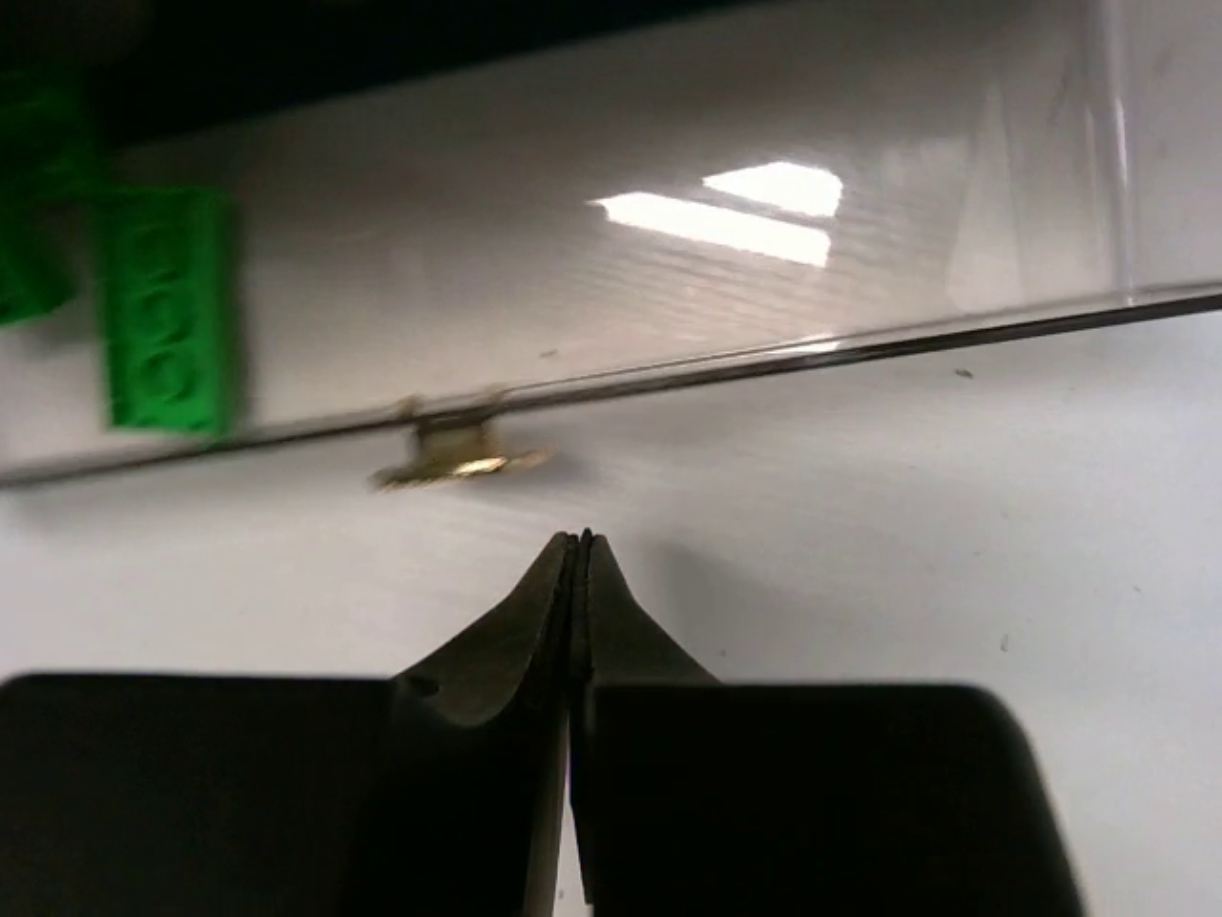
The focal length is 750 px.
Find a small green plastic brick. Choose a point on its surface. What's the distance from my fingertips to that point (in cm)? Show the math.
Where the fingertips would meet: pixel (579, 553), depth ≈ 14.9 cm
Small green plastic brick: pixel (163, 237), depth ≈ 19.3 cm
Ahead = object depth - fingertip depth = 19.3 - 14.9 = 4.4 cm
Right of the fingertips ≈ -11.1 cm
Down from the fingertips ≈ -7.7 cm
Total distance = √(ahead² + right² + down²) = √(4.4² + (-11.1)² + (-7.7)²) = 14.2 cm
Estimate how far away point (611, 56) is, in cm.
18.8
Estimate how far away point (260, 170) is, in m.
0.203
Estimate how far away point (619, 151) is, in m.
0.192
